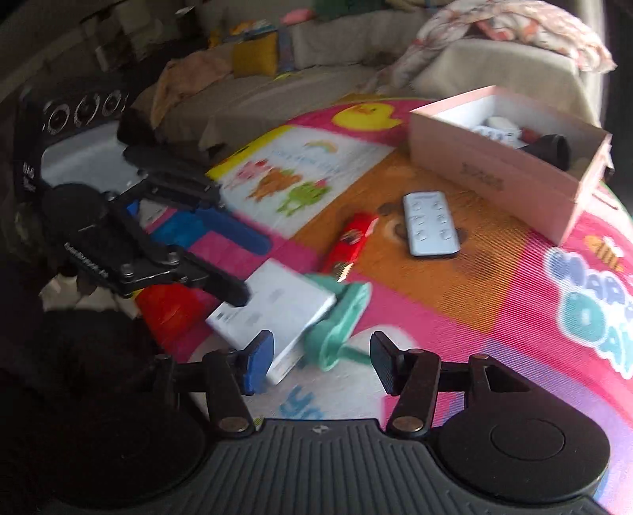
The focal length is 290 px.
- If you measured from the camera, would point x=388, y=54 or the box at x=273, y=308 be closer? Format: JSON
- {"answer": "box at x=273, y=308"}
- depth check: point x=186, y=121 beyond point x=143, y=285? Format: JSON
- {"answer": true}
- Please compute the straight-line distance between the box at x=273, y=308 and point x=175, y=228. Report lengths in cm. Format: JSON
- {"answer_cm": 21.8}
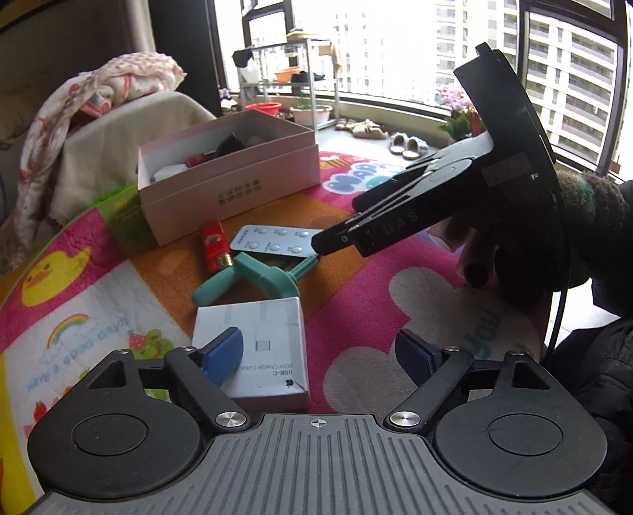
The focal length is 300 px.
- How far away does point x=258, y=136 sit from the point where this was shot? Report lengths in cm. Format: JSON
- {"answer_cm": 43.3}
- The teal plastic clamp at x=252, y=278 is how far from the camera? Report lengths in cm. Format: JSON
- {"answer_cm": 20.9}
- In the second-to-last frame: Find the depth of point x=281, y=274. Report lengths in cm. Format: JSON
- {"answer_cm": 21.4}
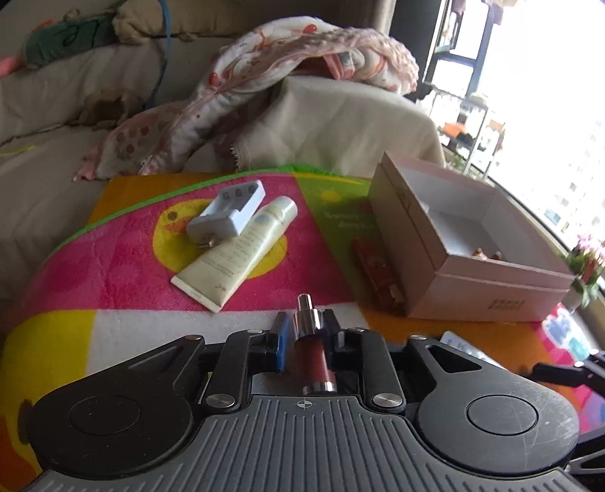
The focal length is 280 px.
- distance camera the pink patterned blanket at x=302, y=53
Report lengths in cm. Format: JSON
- {"answer_cm": 31.5}
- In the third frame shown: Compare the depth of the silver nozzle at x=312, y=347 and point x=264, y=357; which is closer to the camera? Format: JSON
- {"answer": "point x=264, y=357"}
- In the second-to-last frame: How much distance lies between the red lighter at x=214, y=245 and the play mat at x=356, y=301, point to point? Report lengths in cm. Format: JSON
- {"answer_cm": 13.2}
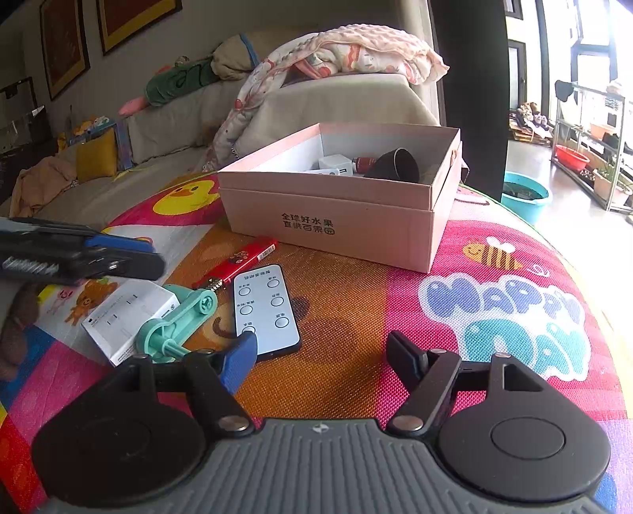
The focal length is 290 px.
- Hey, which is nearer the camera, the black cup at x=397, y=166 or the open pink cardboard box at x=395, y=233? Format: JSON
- {"answer": "open pink cardboard box"}
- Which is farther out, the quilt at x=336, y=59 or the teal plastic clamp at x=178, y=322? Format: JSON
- {"answer": "quilt"}
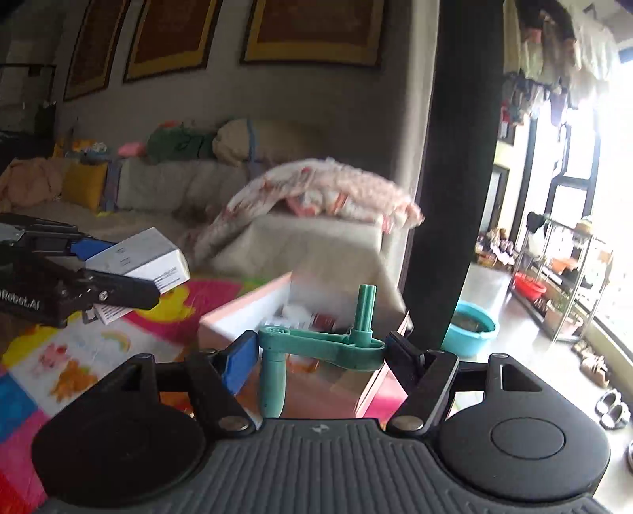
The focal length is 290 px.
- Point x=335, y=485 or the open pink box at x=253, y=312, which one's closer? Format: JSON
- {"answer": "point x=335, y=485"}
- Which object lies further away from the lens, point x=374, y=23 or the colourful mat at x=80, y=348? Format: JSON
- {"answer": "point x=374, y=23"}
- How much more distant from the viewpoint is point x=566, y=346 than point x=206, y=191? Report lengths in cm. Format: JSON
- {"answer_cm": 23.4}
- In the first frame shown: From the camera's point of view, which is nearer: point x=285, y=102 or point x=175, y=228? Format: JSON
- {"answer": "point x=175, y=228"}
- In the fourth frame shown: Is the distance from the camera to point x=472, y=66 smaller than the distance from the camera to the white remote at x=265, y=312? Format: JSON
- {"answer": false}
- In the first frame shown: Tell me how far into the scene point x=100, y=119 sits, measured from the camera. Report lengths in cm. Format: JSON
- {"answer_cm": 14.0}
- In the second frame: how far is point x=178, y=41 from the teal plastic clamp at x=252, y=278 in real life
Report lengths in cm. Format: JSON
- {"answer_cm": 102.4}
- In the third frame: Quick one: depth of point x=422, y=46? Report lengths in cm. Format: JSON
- {"answer_cm": 76.3}
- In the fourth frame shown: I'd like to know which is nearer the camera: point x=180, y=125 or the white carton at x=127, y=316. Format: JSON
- {"answer": "white carton at x=127, y=316"}
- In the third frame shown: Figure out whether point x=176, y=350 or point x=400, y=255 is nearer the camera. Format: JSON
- {"answer": "point x=176, y=350"}
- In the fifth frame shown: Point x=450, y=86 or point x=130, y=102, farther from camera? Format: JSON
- {"answer": "point x=130, y=102"}
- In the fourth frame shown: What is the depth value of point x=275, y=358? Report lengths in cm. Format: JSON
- {"answer_cm": 16.5}
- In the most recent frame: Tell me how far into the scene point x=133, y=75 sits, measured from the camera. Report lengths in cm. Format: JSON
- {"answer_cm": 129.3}
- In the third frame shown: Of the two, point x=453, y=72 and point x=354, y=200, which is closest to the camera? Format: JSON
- {"answer": "point x=354, y=200"}
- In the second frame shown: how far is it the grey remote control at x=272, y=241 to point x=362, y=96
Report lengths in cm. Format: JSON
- {"answer_cm": 224.7}
